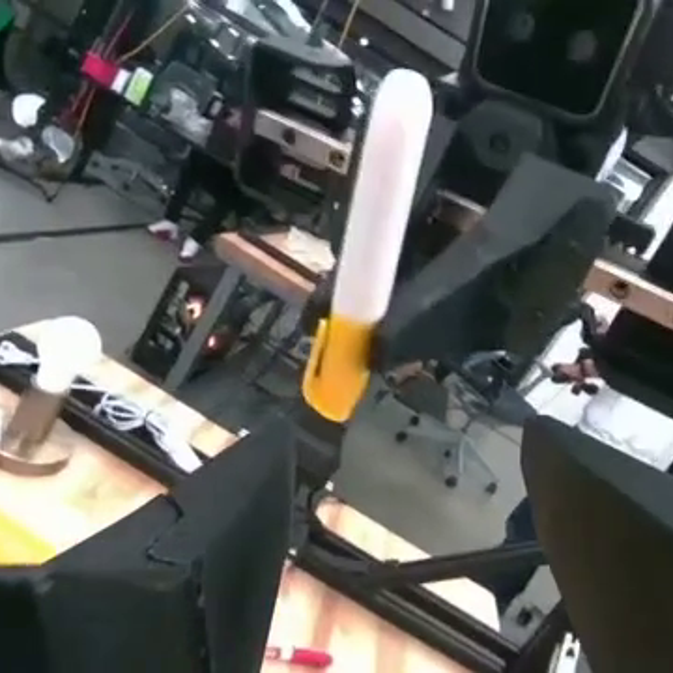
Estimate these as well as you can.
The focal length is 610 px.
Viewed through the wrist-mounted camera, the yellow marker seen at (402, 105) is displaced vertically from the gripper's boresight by 2.3 inches up.
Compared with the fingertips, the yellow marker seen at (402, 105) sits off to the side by 0.1 inches to the left.
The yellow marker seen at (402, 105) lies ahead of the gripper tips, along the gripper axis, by 0.5 inches.
